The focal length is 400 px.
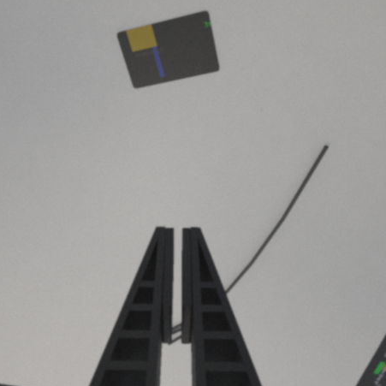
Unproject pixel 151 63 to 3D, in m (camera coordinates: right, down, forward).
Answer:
(-0.040, -0.122, 0.371)

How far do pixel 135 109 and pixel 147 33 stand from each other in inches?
2.95

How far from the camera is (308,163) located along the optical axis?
417 mm

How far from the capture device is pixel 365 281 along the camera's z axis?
19.85 inches

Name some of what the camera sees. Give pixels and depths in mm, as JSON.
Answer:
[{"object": "card", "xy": [169, 50], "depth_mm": 362}]

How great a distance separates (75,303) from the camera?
582mm

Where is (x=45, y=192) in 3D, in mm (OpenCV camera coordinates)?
(-176, -1, 469)

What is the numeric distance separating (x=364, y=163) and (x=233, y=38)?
185 mm

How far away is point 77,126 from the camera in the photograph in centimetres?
41.6

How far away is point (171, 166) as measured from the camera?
0.434 metres

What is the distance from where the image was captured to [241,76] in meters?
0.372

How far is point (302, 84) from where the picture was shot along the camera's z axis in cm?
37.1

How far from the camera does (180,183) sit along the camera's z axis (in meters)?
0.446
